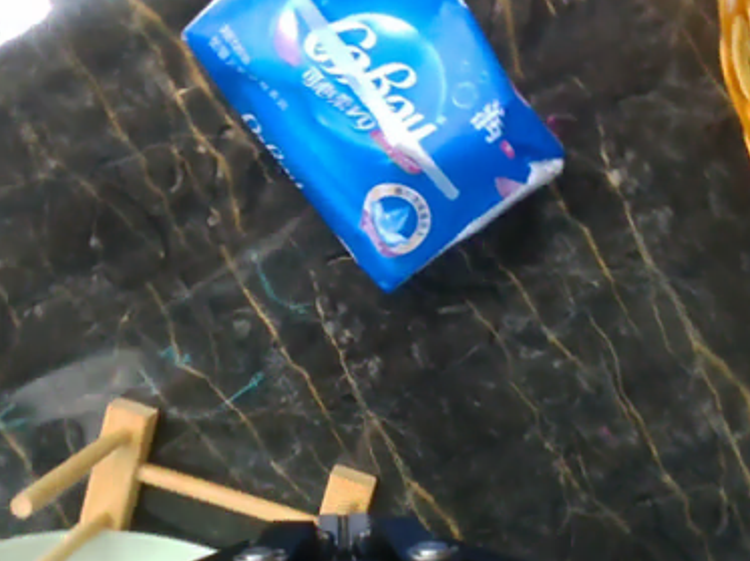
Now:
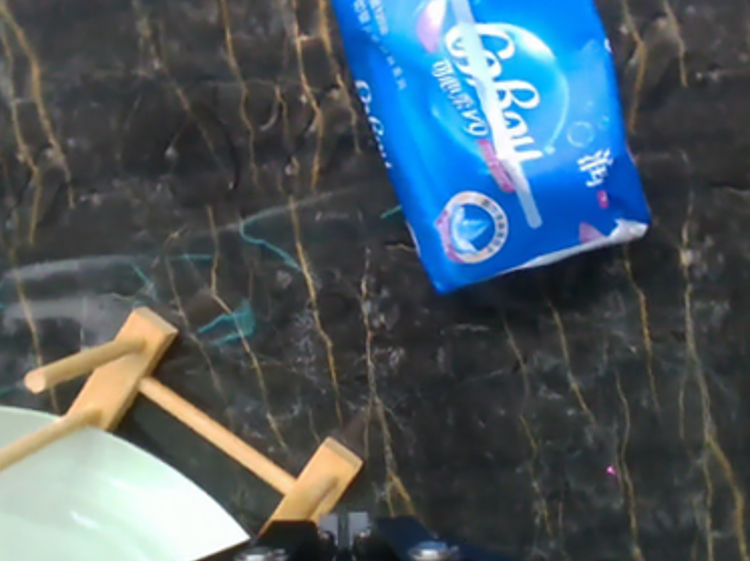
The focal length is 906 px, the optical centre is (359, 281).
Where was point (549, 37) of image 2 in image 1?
[404, 12]
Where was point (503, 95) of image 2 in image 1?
[379, 83]
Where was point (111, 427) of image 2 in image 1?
[125, 524]
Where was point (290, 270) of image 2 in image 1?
[245, 316]
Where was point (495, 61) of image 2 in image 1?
[360, 53]
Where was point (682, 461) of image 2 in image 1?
[680, 375]
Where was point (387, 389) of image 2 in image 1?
[375, 399]
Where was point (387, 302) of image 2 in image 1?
[346, 317]
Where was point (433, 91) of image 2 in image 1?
[312, 101]
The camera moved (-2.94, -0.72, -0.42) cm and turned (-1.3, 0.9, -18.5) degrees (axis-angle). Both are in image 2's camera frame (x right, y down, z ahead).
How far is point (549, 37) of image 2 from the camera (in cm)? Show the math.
Same point in image 1: (404, 12)
Lens distortion: small
With the camera's turn undone = (404, 12) rotated by (1.3, -0.9, 18.5) degrees = (477, 16)
Disparity in x = 477 - 549 = -72 px
Pixels from centre = 477 - 359 = 118 px
Depth = (focal length × move right - pixels from centre × move ahead) / disparity = (906 × (-2.94) - 118 × (-0.42)) / (-72) = (-2663.64 - (-49.56)) / (-72) = -2614.08 / (-72) = 36.3 cm
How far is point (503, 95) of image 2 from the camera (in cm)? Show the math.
Same point in image 1: (379, 83)
Lens distortion: small
With the camera's turn undone = (379, 83) rotated by (1.3, -0.9, 18.5) degrees = (430, 76)
Disparity in x = 430 - 503 = -73 px
Pixels from centre = 430 - 359 = 71 px
Depth = (focal length × move right - pixels from centre × move ahead) / disparity = (906 × (-2.94) - 71 × (-0.42)) / (-73) = (-2663.64 - (-29.82)) / (-73) = -2633.82 / (-73) = 36.1 cm
